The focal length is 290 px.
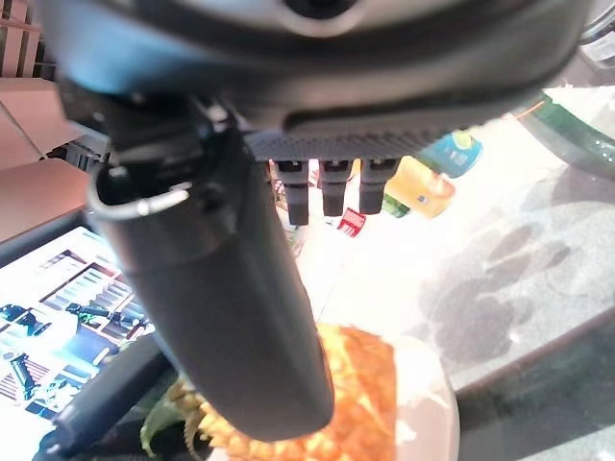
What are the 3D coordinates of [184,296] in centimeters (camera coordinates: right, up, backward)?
(-2.5, -1.2, -6.0)

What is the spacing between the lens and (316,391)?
8.5 cm

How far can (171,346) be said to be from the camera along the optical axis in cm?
6.9

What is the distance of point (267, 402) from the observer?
3.21 inches

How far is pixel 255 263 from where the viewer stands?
0.200ft

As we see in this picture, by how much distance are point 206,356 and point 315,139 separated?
5.8cm

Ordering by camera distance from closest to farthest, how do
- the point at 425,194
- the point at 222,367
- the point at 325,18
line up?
the point at 325,18 → the point at 222,367 → the point at 425,194

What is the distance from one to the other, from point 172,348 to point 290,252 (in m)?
0.037

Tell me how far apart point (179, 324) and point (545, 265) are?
0.996 feet

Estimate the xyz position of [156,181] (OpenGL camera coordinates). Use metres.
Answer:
(-0.028, 0.011, -0.054)

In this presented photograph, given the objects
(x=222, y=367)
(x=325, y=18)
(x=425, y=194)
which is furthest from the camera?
(x=425, y=194)

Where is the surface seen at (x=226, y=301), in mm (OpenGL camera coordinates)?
(-17, -13, -62)

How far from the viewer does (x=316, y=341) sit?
0.284ft

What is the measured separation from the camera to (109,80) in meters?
0.046

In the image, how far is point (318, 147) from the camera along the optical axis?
73mm

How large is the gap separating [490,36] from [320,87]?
0.083 feet

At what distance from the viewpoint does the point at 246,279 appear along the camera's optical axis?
0.061 m

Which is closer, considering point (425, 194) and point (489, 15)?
point (489, 15)

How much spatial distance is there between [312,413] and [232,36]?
0.095 meters

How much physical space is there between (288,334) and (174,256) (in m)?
0.034

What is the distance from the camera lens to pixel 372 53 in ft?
0.141

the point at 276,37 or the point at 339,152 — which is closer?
the point at 276,37
